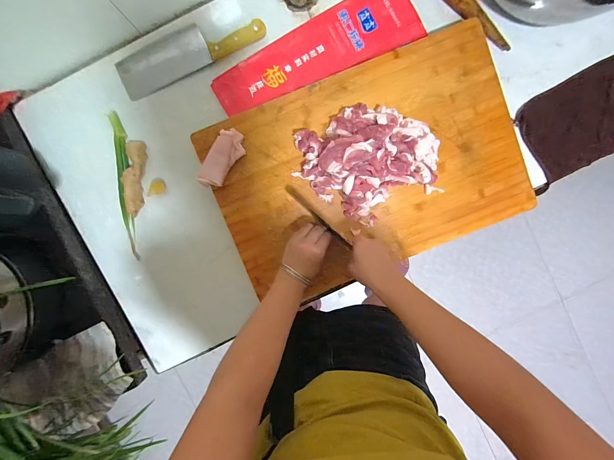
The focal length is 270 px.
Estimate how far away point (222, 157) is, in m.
0.48
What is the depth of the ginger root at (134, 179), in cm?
51.2
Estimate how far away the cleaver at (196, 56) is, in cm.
50.1
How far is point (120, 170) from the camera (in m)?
0.51
